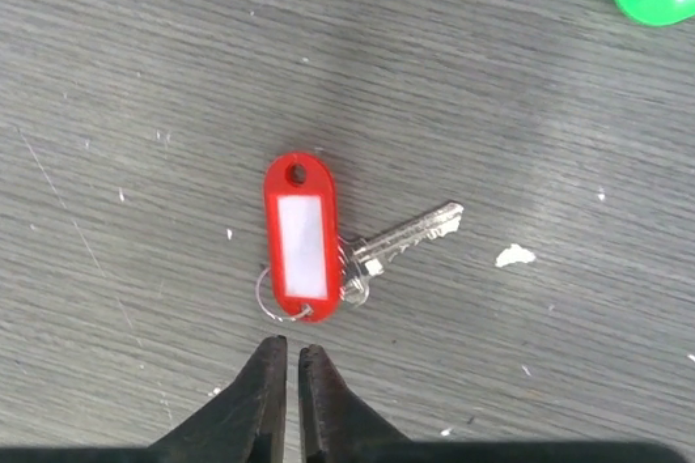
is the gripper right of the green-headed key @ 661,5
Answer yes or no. No.
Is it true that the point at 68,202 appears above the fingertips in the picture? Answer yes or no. Yes.
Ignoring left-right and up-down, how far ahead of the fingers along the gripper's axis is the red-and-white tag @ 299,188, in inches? 1.4 in.
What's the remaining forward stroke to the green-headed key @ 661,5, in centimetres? 4.5 cm.
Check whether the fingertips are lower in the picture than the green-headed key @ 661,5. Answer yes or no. Yes.
